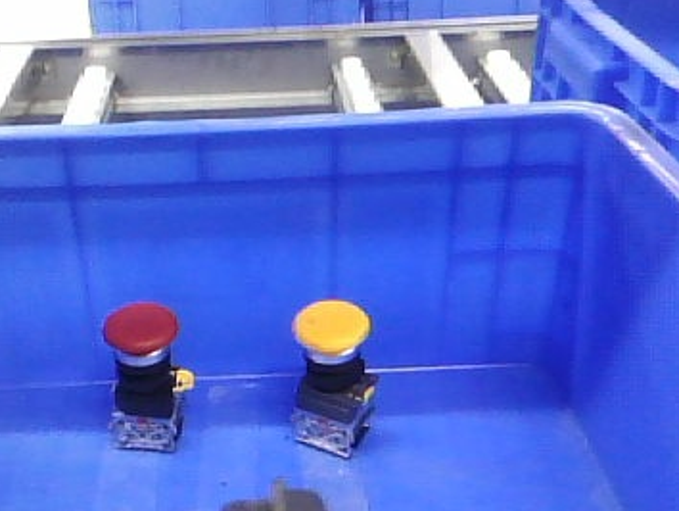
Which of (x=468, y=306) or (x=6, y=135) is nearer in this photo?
(x=6, y=135)

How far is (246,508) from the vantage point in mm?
108

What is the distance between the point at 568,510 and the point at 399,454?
3.49 inches

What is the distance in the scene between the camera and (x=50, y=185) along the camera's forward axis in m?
0.49

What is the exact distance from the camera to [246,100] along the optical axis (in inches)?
46.13

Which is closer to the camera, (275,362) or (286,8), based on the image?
(275,362)

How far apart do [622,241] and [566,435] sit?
0.381 ft

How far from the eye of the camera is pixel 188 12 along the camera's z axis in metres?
1.52

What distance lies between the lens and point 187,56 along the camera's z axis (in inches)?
45.47

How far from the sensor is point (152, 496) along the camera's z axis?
1.576 ft

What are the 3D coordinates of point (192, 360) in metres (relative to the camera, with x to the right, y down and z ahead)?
(-0.086, 0.061, 0.548)

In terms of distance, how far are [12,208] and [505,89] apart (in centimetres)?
73.4

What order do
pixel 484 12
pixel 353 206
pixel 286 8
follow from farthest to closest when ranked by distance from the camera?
pixel 484 12
pixel 286 8
pixel 353 206

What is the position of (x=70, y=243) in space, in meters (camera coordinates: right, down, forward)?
(-0.146, -0.007, 0.504)

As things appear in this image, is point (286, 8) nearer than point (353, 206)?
No

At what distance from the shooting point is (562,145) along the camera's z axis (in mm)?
510

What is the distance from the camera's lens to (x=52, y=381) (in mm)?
545

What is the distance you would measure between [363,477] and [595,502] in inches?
4.50

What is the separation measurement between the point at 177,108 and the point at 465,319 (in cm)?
69.4

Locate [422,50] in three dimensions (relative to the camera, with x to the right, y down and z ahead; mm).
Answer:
(96, -237, 1133)

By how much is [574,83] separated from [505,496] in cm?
32.4

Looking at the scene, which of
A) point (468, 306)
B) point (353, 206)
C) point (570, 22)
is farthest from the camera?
point (570, 22)

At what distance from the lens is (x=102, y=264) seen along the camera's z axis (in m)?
0.51
